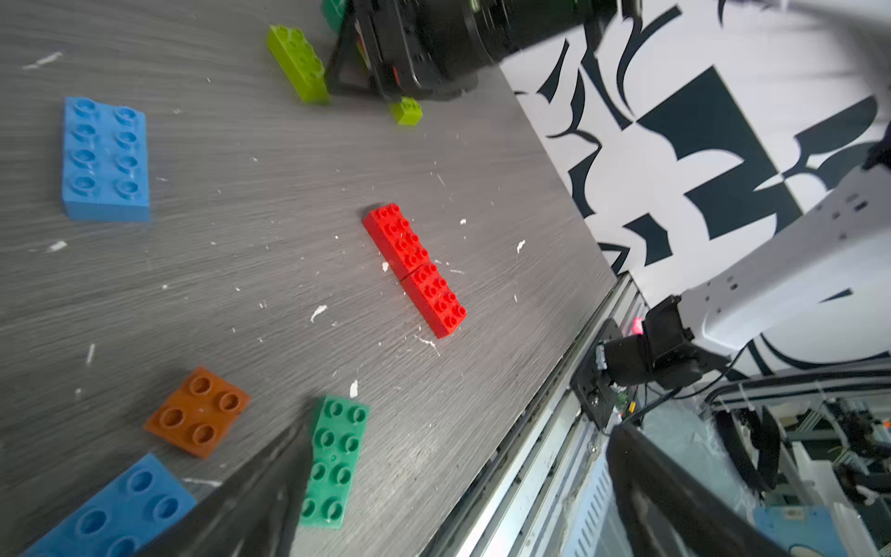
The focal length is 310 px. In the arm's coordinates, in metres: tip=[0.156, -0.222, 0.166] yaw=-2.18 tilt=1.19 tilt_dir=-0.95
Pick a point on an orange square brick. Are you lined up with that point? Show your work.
Orange square brick: at (197, 412)
Spot straight below the gripper: (297, 470)
Error right in the image ≈ -0.061 m
Error up in the image ≈ 0.022 m
Image right, in the arm's axes = (cos(yaw), sin(yaw)) = (cos(-2.18), sin(-2.18)) = (-0.572, -0.820)
Image up, in the arm's axes = (-sin(yaw), cos(yaw)) = (0.820, -0.572)
Move = error right × image right + error up × image up = -0.061 × (-0.572, -0.820) + 0.022 × (0.820, -0.572) = (0.053, 0.037) m
New position = tip + move = (0.156, -0.222) + (0.053, 0.037) = (0.209, -0.185) m
Distance to move = √(0.053² + 0.037²) = 0.065 m
Lined up (within 0.02 m)? 0.065 ≥ 0.02, so no
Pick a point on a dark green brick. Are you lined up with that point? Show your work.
Dark green brick: at (334, 463)
Spot straight below the gripper: (297, 470)
Error right in the image ≈ 0.015 m
Error up in the image ≈ 0.003 m
Image right, in the arm's axes = (cos(yaw), sin(yaw)) = (cos(-2.18), sin(-2.18)) = (-0.572, -0.820)
Image up, in the arm's axes = (-sin(yaw), cos(yaw)) = (0.820, -0.572)
Move = error right × image right + error up × image up = 0.015 × (-0.572, -0.820) + 0.003 × (0.820, -0.572) = (-0.006, -0.014) m
New position = tip + move = (0.156, -0.222) + (-0.006, -0.014) = (0.150, -0.236) m
Distance to move = √((-0.006)² + (-0.014)²) = 0.015 m
Lined up (within 0.02 m)? 0.015 < 0.02, so yes
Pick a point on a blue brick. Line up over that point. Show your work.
Blue brick: at (115, 511)
Spot straight below the gripper: (297, 470)
Error right in the image ≈ -0.075 m
Error up in the image ≈ -0.016 m
Image right, in the arm's axes = (cos(yaw), sin(yaw)) = (cos(-2.18), sin(-2.18)) = (-0.572, -0.820)
Image up, in the arm's axes = (-sin(yaw), cos(yaw)) = (0.820, -0.572)
Move = error right × image right + error up × image up = -0.075 × (-0.572, -0.820) + (-0.016) × (0.820, -0.572) = (0.030, 0.071) m
New position = tip + move = (0.156, -0.222) + (0.030, 0.071) = (0.186, -0.151) m
Distance to move = √(0.030² + 0.071²) = 0.077 m
Lined up before the move (within 0.02 m)? 0.077 ≥ 0.02, so no
